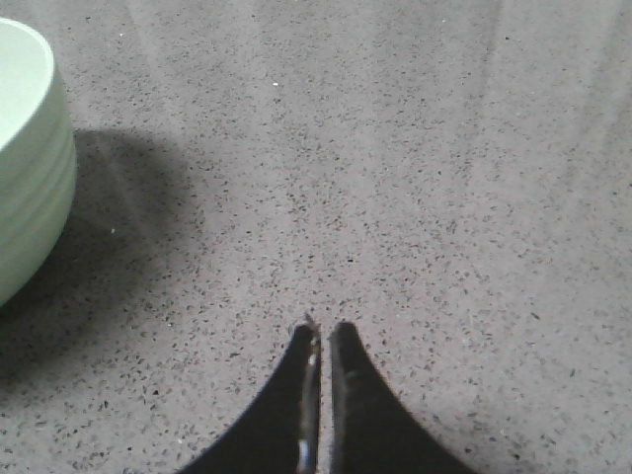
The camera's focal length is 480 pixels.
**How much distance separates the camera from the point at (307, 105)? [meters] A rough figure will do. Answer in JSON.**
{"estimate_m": 0.35}

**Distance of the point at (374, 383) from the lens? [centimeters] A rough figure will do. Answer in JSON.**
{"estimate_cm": 8}

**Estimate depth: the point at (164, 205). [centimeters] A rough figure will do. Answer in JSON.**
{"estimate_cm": 29}

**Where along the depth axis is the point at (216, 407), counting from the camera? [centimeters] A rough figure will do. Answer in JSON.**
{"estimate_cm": 20}

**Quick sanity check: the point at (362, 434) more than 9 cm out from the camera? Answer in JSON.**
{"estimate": false}

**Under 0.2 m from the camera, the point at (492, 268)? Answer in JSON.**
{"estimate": false}

